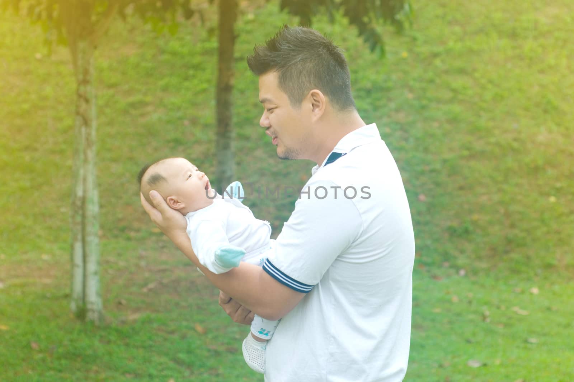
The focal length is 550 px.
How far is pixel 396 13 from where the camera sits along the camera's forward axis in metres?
5.67

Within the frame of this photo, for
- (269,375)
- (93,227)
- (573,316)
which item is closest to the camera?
(269,375)

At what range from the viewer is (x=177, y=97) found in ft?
33.4

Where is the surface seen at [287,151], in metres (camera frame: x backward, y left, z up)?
(-1.79, 0.00, 0.13)

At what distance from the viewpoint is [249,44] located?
35.5 feet

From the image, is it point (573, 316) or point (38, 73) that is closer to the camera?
point (573, 316)

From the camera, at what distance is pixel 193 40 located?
1111 cm

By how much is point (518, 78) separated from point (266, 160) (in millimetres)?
4947

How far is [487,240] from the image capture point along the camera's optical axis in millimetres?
7539

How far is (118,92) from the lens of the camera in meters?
10.4

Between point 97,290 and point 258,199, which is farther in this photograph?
point 258,199

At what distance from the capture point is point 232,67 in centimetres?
643

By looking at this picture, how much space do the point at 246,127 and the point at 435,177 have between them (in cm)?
332

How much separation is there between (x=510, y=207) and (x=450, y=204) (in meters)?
0.85

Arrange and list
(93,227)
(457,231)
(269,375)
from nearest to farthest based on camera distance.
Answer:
(269,375) → (93,227) → (457,231)

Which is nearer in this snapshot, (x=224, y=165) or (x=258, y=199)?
(x=224, y=165)

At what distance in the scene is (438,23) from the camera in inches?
444

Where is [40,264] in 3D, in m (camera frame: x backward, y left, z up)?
(-6.73, 3.03, -0.90)

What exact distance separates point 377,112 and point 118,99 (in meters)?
4.75

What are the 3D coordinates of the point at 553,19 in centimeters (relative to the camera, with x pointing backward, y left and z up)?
(-1131, -548, 353)

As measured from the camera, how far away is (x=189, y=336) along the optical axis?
5.08 metres

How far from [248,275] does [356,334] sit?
351 millimetres

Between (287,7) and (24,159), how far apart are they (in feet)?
19.3
